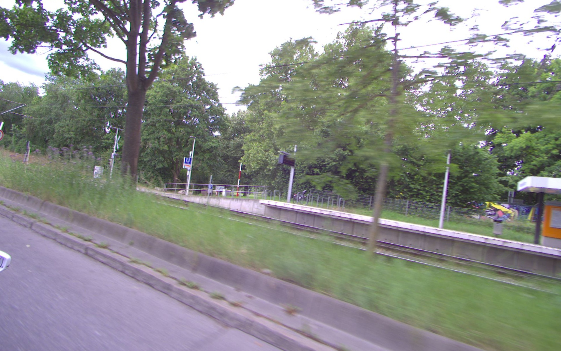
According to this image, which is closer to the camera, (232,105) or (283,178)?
(232,105)

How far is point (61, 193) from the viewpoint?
20.9 feet

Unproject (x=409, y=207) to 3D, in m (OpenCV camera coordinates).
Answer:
(9.17, 2.18, 20.41)

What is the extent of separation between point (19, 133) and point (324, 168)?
49.4m

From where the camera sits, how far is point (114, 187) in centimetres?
642

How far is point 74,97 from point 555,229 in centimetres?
5093

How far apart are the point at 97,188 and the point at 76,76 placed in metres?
9.19

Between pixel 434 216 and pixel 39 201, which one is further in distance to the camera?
pixel 434 216

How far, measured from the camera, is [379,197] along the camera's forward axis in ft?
16.5

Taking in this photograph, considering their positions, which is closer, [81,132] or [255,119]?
[255,119]

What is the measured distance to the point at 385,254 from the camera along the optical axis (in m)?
11.2

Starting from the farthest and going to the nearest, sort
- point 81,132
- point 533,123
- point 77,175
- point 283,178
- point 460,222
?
1. point 81,132
2. point 283,178
3. point 460,222
4. point 77,175
5. point 533,123

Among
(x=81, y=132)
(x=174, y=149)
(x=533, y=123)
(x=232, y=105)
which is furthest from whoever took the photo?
(x=81, y=132)

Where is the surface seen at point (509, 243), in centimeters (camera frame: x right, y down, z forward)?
(953, 271, 1190)

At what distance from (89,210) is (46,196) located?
1.64m

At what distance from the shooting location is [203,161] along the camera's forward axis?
127 feet

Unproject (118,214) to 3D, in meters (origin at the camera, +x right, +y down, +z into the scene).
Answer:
(-3.06, 0.71, 5.45)

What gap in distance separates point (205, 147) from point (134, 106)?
81.5 feet

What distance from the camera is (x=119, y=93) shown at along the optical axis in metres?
37.1

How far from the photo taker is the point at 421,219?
1846cm

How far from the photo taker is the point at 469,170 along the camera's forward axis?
1814 centimetres

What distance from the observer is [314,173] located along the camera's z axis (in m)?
23.3

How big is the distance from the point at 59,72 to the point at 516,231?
24256mm
